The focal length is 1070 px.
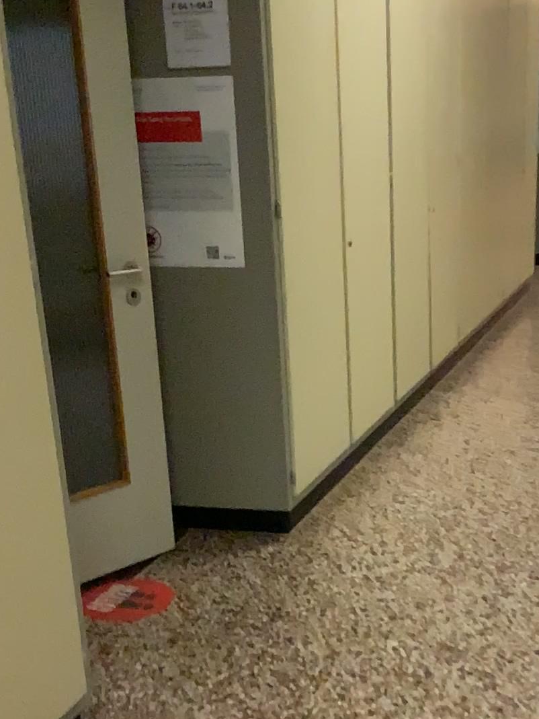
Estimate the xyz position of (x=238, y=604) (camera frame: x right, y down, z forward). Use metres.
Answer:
(-0.10, 0.76, 3.27)

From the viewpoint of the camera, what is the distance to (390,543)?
3663 millimetres

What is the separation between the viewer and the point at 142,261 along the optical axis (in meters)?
3.46

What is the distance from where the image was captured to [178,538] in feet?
12.4

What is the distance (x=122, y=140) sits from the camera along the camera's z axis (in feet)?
11.1

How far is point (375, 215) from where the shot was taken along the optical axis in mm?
4450

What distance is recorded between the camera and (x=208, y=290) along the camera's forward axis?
362cm

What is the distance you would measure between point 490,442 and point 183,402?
1.57 meters

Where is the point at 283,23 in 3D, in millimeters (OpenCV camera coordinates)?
(51, -1068, 3516)

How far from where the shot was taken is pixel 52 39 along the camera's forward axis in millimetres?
3650

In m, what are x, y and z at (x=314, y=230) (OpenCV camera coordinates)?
(0.16, -0.45, 3.77)

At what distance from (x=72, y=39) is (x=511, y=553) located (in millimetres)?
2203

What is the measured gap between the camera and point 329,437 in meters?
4.11

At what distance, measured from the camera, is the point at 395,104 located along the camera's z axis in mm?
4643
